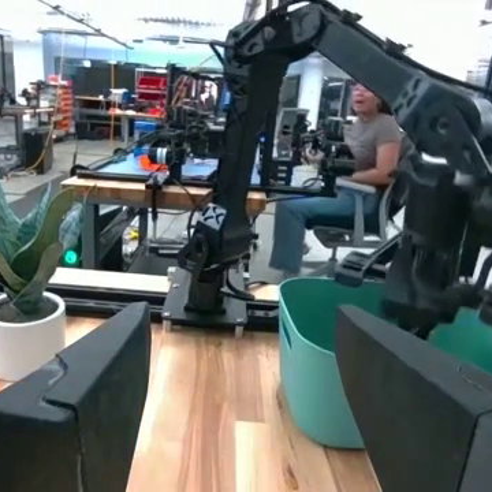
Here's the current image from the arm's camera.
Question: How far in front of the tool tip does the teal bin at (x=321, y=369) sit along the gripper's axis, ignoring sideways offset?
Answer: 0.268m.

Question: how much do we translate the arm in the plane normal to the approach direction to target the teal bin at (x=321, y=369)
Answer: Right: 0.094m, down: 0.201m.

